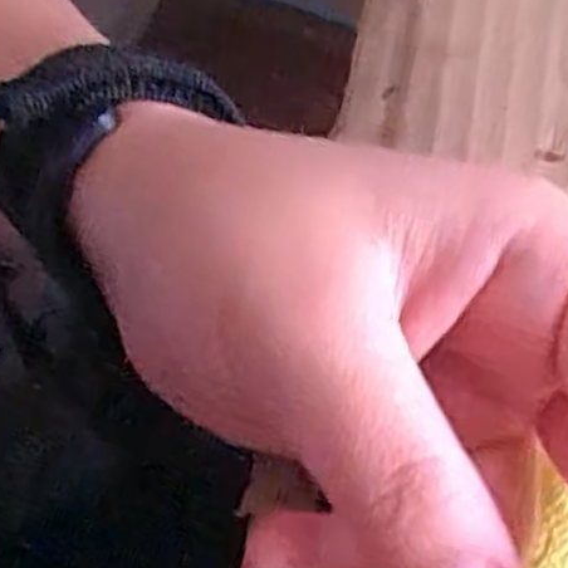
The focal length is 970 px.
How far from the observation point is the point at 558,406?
6.25 inches

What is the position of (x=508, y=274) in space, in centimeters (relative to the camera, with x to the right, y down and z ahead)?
(3.3, -0.1, 14.7)

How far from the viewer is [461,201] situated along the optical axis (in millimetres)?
152

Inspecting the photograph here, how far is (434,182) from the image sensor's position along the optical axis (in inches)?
6.08

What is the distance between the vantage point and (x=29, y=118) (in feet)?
0.625

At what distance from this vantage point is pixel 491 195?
0.152 metres

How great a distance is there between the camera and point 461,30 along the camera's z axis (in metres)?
0.245

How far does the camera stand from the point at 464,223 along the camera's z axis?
150 millimetres

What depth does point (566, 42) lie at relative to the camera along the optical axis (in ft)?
0.793

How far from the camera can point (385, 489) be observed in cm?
12.8
